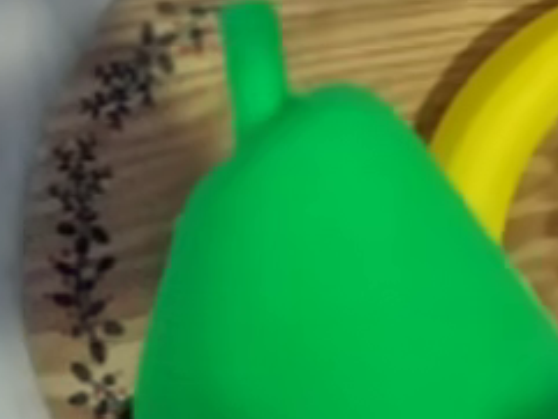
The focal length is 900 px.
**Compute the depth of the surface at (149, 98) in camera coordinates.**
From where the picture was taken, the surface at (149, 98) is about 0.326m away.

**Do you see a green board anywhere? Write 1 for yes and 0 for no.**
0

**Where in the image do you see the board, and how far from the camera (in m)?**
(126, 77), 0.322m

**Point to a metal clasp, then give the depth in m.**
I don't see the metal clasp anywhere in the frame.

